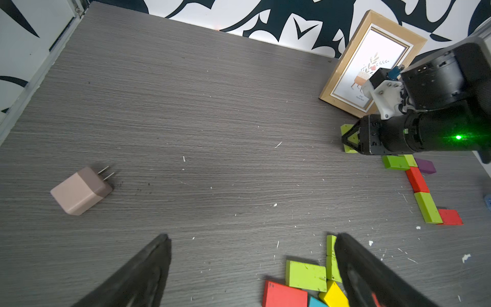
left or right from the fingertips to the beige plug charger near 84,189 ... Left
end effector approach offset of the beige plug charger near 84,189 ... 111 mm
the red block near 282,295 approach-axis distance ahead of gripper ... 60 mm
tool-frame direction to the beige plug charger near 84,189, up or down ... Down
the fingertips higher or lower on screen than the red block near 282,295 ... Higher
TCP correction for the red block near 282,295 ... Right by 43 mm / down by 184 mm
